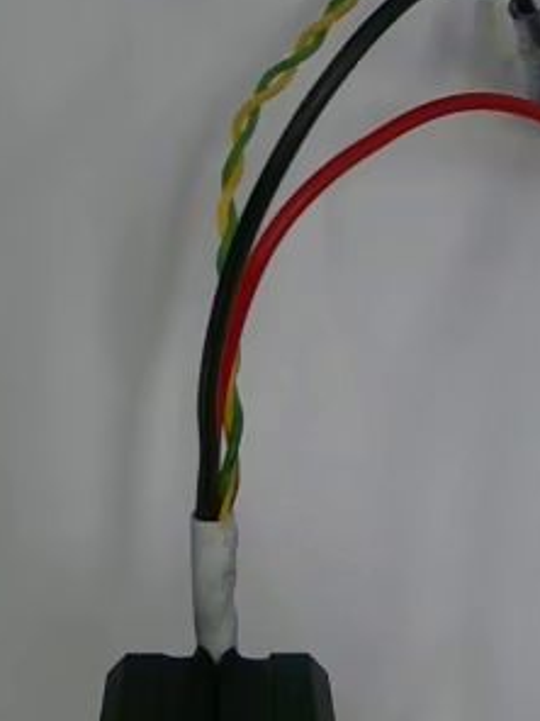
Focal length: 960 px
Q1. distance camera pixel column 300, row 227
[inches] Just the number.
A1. 5.0

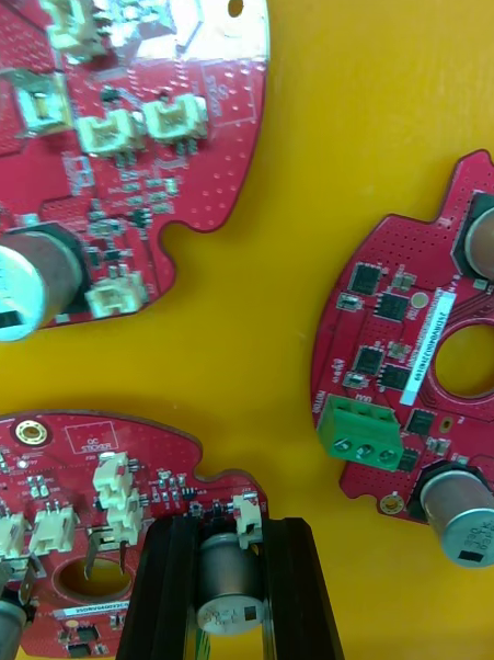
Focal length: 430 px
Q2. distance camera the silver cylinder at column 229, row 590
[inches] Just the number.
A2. 3.4

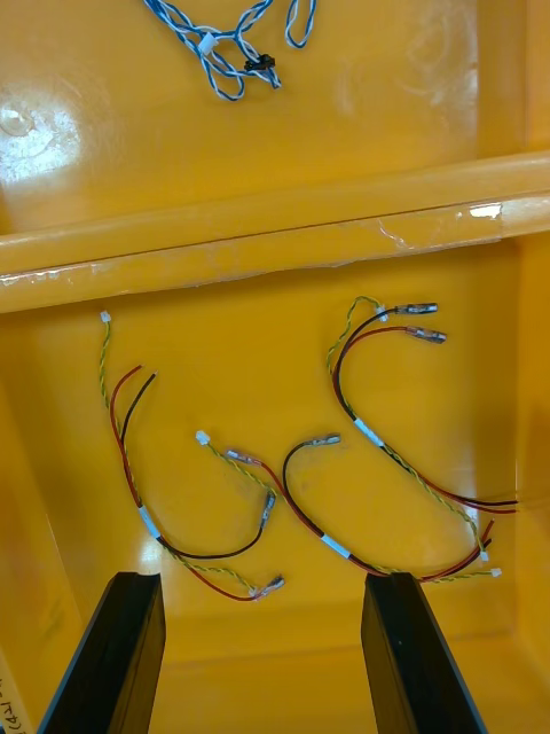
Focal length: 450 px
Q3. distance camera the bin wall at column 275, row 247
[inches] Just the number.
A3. 7.1

